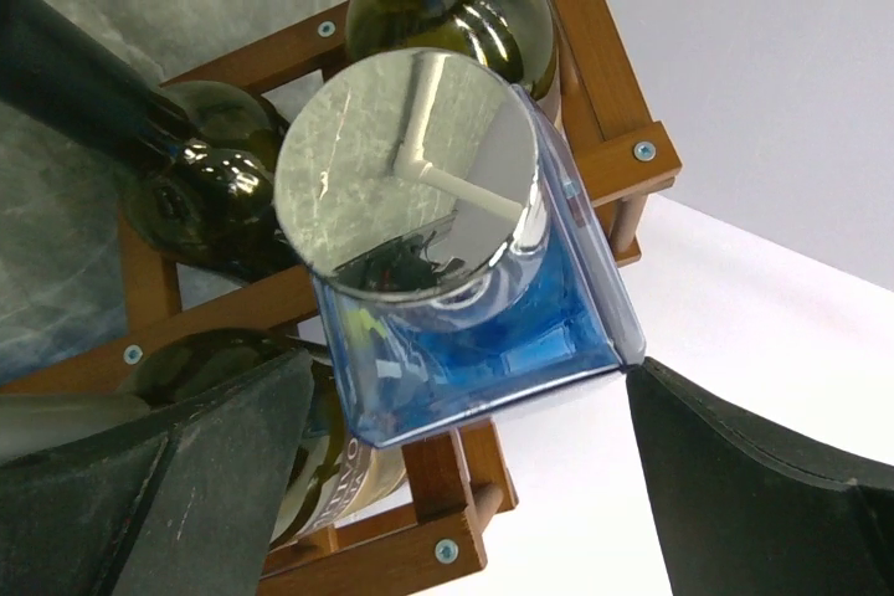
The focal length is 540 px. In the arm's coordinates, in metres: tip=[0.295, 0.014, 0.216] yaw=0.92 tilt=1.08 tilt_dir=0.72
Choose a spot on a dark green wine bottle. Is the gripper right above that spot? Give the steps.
Dark green wine bottle: at (194, 133)
Where the gripper would land: (134, 193)
Error right in the image ~ 0.025 m
Error up in the image ~ 0.012 m
Image right, in the arm's axes = (cos(yaw), sin(yaw)) = (cos(0.92), sin(0.92)) = (0.606, 0.796)
Image up, in the arm's axes = (-sin(yaw), cos(yaw)) = (-0.796, 0.606)
Move = error right * image right + error up * image up = 0.025 * (0.606, 0.796) + 0.012 * (-0.796, 0.606) = (0.006, 0.027) m
Target = tip + move = (0.295, 0.014) + (0.006, 0.027) = (0.301, 0.041) m
Length of the move = sqrt(0.006**2 + 0.027**2) = 0.028 m
Lined up (within 0.02 m)? 0.028 >= 0.02, so no
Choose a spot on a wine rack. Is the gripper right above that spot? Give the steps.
Wine rack: at (391, 549)
Where the gripper would land: (134, 193)
Error right in the image ~ -0.049 m, after correcting for the viewing angle (in raw pixels, the point is right of the landing spot)
Error up in the image ~ -0.058 m
Image right, in the arm's axes = (cos(yaw), sin(yaw)) = (cos(0.92), sin(0.92)) = (0.606, 0.796)
Image up, in the arm's axes = (-sin(yaw), cos(yaw)) = (-0.796, 0.606)
Move = error right * image right + error up * image up = -0.049 * (0.606, 0.796) + (-0.058) * (-0.796, 0.606) = (0.016, -0.074) m
Target = tip + move = (0.295, 0.014) + (0.016, -0.074) = (0.311, -0.060) m
Length of the move = sqrt(0.016**2 + (-0.074)**2) = 0.076 m
Lined up (within 0.02 m)? 0.076 >= 0.02, so no
